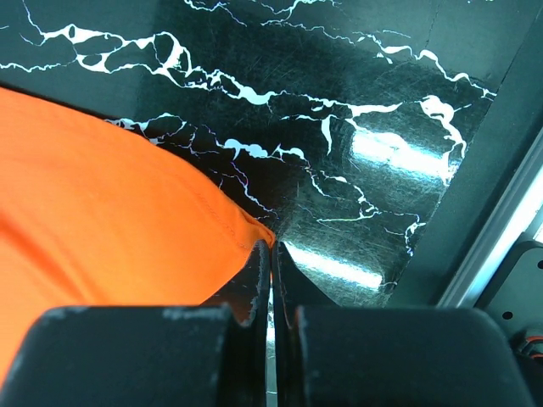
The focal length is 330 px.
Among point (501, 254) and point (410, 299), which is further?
point (410, 299)

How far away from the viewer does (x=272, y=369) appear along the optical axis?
0.101m

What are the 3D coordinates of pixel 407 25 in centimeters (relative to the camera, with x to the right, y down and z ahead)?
(7.3, -10.0, 18.1)

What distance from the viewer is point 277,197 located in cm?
22.2

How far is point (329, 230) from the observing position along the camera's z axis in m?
0.224

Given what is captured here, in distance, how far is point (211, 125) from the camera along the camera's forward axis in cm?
21.4

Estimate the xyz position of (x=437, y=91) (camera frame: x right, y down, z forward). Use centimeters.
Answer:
(9.3, -6.6, 18.9)

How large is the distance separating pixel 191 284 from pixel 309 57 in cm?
16.4

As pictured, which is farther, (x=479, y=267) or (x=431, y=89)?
(x=479, y=267)

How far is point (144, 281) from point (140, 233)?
3.7cm

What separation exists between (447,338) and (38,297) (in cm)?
32.1

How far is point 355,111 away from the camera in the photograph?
199mm

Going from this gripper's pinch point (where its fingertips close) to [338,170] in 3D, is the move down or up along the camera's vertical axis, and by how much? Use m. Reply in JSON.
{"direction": "up", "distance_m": 0.043}

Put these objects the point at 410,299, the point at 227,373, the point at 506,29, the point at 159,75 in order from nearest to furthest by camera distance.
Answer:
the point at 227,373, the point at 506,29, the point at 159,75, the point at 410,299

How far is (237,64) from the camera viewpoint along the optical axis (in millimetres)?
200

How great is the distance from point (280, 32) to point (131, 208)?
148mm

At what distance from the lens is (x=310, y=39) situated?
0.623 feet

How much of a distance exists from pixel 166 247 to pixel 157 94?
0.101 m

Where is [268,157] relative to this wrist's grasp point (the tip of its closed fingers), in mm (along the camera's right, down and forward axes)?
(-2, -52, 66)

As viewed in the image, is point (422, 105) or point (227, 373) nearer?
point (227, 373)

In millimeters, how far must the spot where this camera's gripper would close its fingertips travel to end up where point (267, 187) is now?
79

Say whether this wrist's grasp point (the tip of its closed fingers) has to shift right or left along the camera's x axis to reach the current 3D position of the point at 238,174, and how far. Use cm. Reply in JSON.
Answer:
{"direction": "left", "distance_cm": 2.2}

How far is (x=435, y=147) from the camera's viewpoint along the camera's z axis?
0.198m

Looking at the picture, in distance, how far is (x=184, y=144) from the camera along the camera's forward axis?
0.221 meters

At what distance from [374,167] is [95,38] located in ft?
0.636

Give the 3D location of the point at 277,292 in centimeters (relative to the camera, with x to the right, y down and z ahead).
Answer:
(0.1, 2.3, 9.0)

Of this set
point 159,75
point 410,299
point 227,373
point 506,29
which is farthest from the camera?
point 410,299
